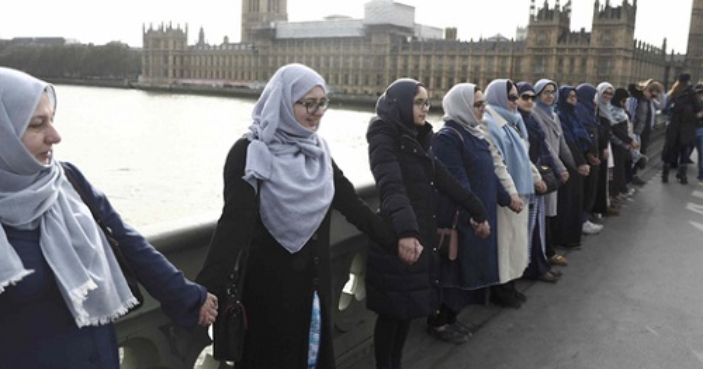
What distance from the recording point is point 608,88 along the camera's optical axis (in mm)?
5927

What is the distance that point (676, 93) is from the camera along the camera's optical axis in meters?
8.32

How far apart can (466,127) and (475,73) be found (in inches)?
2566

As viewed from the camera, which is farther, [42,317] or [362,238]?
[362,238]

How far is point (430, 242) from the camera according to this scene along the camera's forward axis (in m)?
2.66

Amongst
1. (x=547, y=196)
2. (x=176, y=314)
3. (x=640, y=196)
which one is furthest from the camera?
(x=640, y=196)

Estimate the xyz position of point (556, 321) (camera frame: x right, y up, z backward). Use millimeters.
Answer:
(1166, -781, -3491)

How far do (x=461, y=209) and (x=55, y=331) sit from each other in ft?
7.44

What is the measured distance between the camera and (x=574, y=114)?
5.28m

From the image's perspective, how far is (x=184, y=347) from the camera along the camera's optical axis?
208 cm

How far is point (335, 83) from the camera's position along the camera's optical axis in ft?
247

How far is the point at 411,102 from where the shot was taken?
2.53m

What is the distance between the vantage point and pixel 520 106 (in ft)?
13.6

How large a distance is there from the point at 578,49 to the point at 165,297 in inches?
2538

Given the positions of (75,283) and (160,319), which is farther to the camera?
(160,319)

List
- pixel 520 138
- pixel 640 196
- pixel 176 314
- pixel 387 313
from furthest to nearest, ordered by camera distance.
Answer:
pixel 640 196
pixel 520 138
pixel 387 313
pixel 176 314

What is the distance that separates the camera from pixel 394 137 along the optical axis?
253 cm

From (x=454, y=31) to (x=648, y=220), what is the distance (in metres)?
71.7

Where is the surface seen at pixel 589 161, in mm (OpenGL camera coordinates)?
(2093, 205, -5352)

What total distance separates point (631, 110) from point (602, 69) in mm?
56404

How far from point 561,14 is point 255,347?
65.4m

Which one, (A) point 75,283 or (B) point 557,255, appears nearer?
(A) point 75,283

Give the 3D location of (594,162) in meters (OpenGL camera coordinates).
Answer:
(2.13, 0.19, -5.35)
